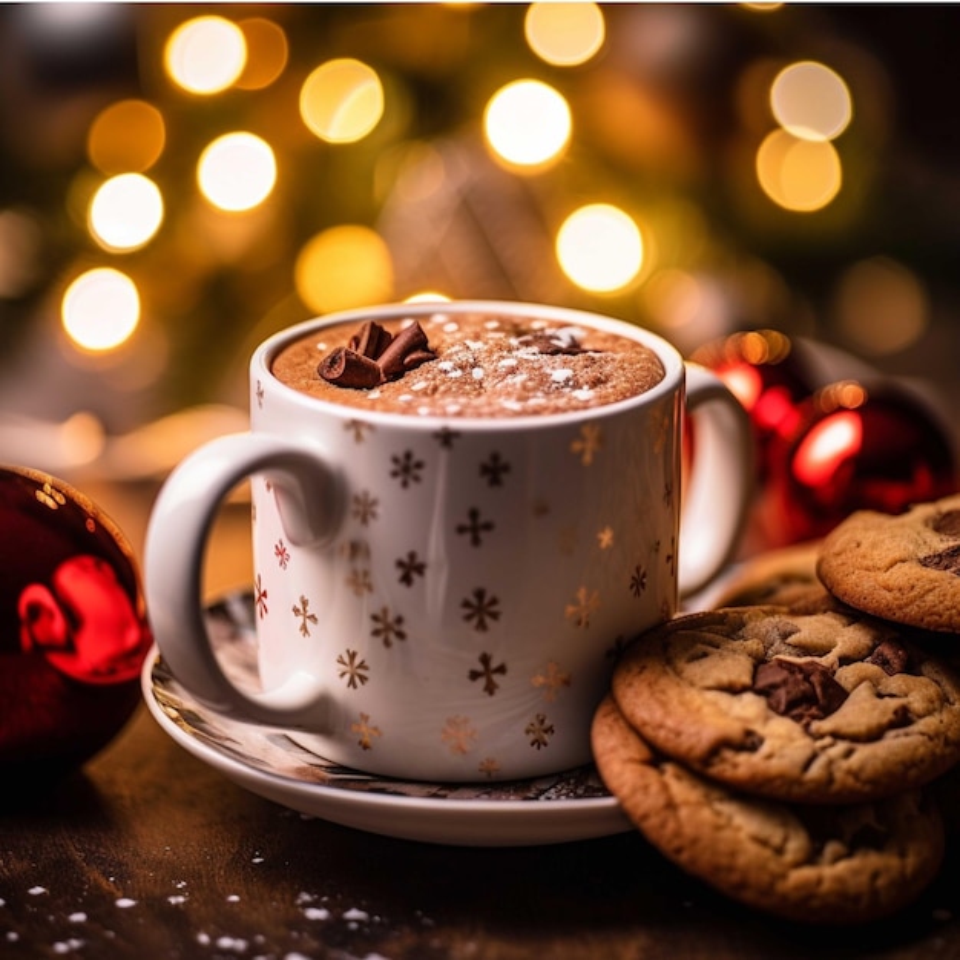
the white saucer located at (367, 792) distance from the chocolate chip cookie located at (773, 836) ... 8.0 cm
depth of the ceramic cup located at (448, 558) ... 39.4 cm
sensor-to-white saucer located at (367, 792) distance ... 39.9 cm
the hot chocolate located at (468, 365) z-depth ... 41.7 cm
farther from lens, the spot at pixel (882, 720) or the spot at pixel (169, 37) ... the spot at pixel (169, 37)
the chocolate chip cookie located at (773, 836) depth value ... 37.5 cm
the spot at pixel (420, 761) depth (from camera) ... 41.0 cm
